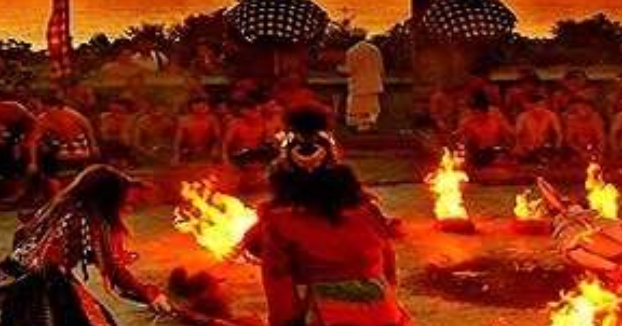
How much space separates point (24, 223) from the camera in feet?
26.9

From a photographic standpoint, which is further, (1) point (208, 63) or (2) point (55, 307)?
(1) point (208, 63)

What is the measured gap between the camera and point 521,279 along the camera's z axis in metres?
10.7

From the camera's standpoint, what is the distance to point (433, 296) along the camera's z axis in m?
10.3

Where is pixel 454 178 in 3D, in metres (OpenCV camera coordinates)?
(1.34, 0.14, 13.07)

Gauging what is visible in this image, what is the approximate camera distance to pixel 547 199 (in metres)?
10.1

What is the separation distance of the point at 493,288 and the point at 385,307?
439cm

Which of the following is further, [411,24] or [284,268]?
[411,24]

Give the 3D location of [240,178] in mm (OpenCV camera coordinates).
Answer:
(-756, 166, 15305)

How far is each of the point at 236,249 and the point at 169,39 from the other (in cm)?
1230

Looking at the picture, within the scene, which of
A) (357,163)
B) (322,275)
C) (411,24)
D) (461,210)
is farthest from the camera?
(411,24)

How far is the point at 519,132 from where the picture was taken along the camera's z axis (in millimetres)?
15616

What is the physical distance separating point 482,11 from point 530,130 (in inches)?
190

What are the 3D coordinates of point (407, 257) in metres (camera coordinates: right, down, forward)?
(0.80, 0.79, 11.63)

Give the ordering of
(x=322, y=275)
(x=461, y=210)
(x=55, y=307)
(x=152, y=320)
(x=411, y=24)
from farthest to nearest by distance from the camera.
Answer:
(x=411, y=24)
(x=461, y=210)
(x=152, y=320)
(x=55, y=307)
(x=322, y=275)

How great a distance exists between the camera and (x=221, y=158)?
15783mm

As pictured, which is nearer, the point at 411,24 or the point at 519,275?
the point at 519,275

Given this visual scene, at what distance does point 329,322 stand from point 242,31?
1447cm

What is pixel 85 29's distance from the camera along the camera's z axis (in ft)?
237

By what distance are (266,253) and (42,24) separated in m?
74.2

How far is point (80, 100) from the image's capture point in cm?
1772

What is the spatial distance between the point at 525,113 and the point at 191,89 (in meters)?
4.81

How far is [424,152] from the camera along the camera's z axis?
54.9ft
